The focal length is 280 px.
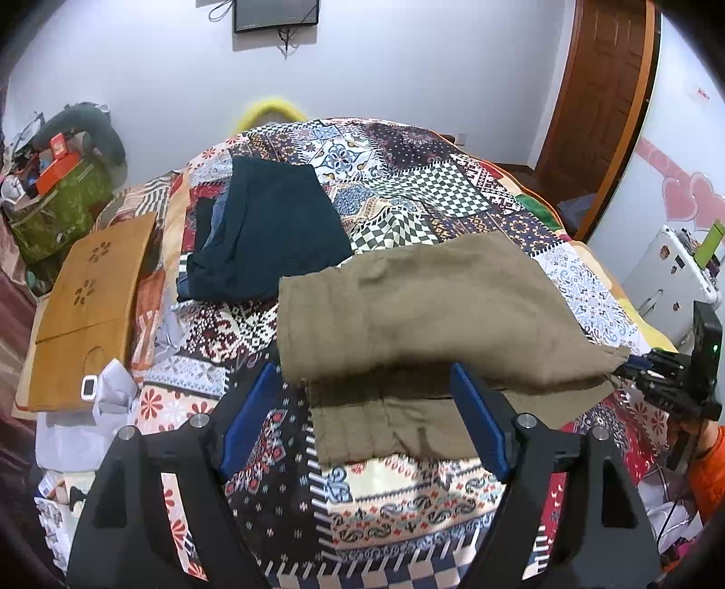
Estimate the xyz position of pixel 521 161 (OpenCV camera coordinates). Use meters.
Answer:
(1.418, -1.171, 2.014)

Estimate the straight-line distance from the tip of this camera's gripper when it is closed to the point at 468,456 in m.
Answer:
0.104

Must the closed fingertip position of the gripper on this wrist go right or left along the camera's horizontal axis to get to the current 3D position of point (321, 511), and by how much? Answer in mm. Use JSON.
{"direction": "left", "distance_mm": 28}

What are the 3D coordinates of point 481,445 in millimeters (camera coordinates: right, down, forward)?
(38, 50, 75)

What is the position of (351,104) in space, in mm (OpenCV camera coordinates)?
(-68, -1046, 1302)

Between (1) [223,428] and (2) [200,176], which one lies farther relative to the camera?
(2) [200,176]

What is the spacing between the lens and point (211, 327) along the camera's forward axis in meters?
0.346

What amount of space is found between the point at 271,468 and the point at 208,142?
1.559 m

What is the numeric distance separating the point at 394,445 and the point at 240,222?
397mm

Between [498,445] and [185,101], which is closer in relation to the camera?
[498,445]

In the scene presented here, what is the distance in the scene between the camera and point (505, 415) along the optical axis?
0.248 ft

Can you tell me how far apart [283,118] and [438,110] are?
0.965 metres

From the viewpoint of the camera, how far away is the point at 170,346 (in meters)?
0.363

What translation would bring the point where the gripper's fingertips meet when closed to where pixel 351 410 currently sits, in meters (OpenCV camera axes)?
(-0.008, 0.045, 0.045)

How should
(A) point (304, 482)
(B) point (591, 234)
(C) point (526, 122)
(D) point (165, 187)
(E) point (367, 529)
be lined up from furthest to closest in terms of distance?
(C) point (526, 122)
(B) point (591, 234)
(D) point (165, 187)
(A) point (304, 482)
(E) point (367, 529)

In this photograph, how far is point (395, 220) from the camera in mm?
390

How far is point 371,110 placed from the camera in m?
1.368

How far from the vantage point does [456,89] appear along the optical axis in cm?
136.7

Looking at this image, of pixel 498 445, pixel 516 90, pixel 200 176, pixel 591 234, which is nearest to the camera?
pixel 498 445

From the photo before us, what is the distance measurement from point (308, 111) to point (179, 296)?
1332mm

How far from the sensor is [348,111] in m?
1.328

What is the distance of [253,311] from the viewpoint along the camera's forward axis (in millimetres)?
395

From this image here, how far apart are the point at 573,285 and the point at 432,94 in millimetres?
1571

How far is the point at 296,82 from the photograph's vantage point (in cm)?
110.2

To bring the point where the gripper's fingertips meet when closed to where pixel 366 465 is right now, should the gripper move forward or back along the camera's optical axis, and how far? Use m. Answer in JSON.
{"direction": "forward", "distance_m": 0.030}

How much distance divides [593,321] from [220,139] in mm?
1654

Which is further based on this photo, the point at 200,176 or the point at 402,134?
the point at 402,134
